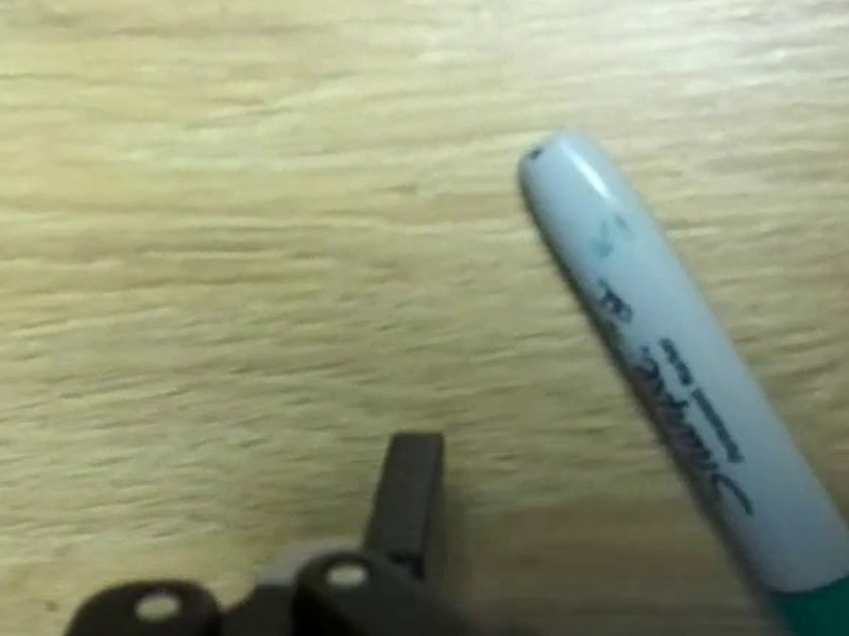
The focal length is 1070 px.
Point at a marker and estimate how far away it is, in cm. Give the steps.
Location: (814, 563)
Edges: (680, 471), (772, 408)
Apparent span = sqrt((772 - 680)^2 + (471 - 408)^2) = 112 px
Real span ≈ 2.0 cm
Depth = focal length * real span / apparent span = 1070 * 2.0 / 112 = 19.1 cm
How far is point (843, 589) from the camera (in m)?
0.189
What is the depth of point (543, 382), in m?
0.196
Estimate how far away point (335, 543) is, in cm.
20.7
